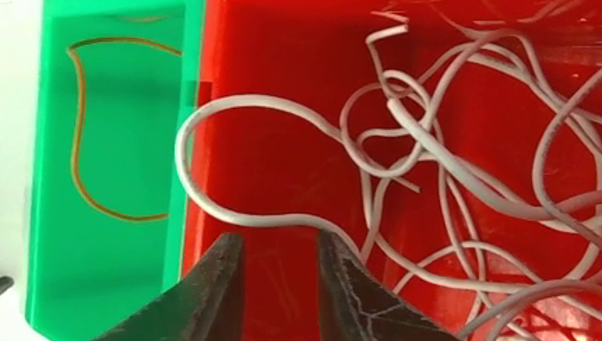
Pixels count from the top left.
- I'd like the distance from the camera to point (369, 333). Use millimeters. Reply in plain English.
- From the viewpoint of this photo, point (369, 333) is 83 mm away.
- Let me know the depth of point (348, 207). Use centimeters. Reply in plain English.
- Along the camera's viewing axis, point (348, 207) is 20.3 cm out.
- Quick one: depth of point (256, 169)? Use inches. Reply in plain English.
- The z-distance from the camera to point (256, 169) is 6.9 in.
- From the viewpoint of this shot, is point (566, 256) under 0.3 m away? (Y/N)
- Y
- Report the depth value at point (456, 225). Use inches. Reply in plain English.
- From where the picture was taken, point (456, 225) is about 7.6 in away.
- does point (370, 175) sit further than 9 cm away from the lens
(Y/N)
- Y
